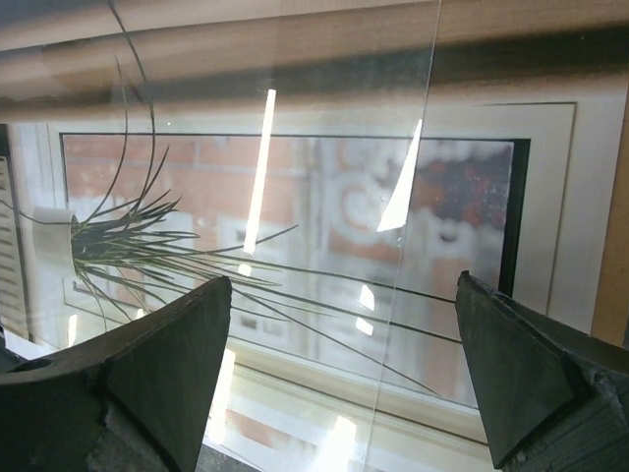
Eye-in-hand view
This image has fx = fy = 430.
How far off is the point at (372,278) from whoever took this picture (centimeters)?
16.8 centimeters.

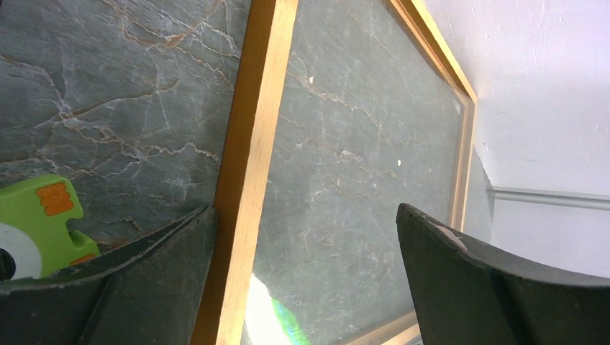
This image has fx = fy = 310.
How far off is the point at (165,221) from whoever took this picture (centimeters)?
13.8 centimeters.

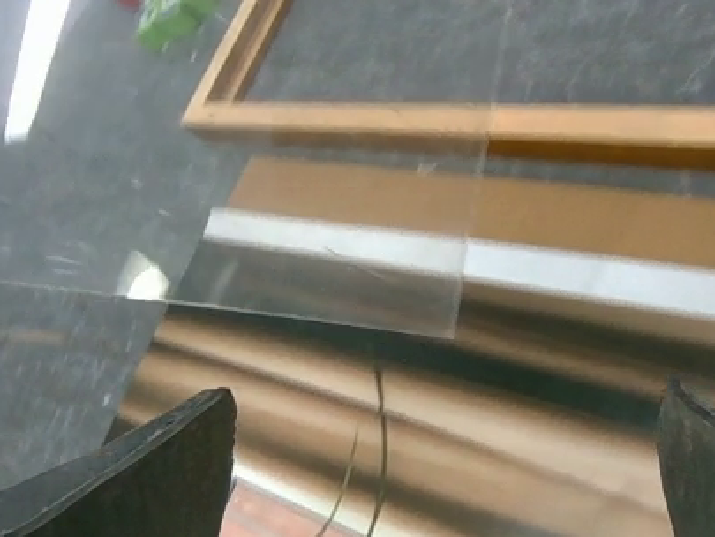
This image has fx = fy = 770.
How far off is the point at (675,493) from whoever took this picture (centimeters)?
12.9 centimeters.

